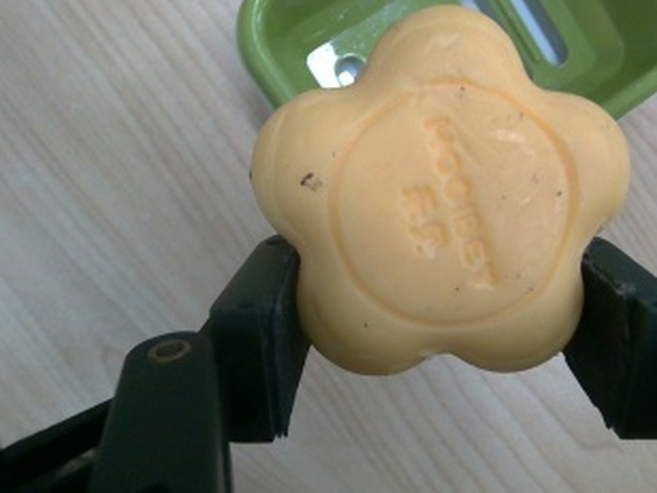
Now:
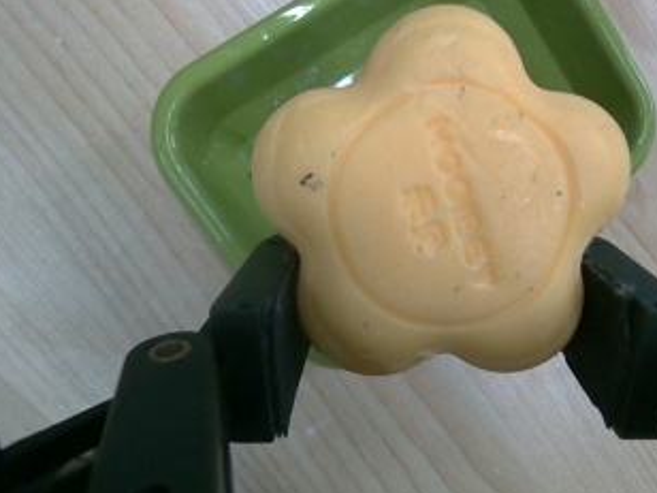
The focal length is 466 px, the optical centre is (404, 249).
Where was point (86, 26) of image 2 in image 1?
out of view
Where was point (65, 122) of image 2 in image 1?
[142, 36]
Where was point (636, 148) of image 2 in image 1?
out of view
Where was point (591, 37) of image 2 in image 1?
out of view
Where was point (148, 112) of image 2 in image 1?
[218, 28]
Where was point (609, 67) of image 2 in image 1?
out of view
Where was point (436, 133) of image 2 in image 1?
moved
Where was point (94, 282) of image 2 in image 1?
[168, 185]
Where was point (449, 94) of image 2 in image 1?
moved
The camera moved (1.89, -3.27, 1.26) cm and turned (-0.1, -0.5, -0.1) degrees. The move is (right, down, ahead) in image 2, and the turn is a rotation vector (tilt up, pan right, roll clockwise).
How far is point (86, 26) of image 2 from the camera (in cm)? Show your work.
In image 1: out of view, so can't triangulate
Depth by eye ≈ 14.4 cm
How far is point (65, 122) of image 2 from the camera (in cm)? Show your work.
In image 1: (142, 36)
Lens distortion: small
Corrected for the turn = (142, 36) rotated by (0.1, 0.5, 0.1) degrees = (147, 36)
Shift in y = 36 - 122 = -86 px
Pixels from centre = 36 - 249 = -213 px
Depth = (focal length · move down - pixels from centre · move ahead) / shift = (466 · (-3.27) - (-213) · 1.26) / (-86) = (-1523.82 - (-268.38)) / (-86) = -1255.44 / (-86) = 14.6 cm
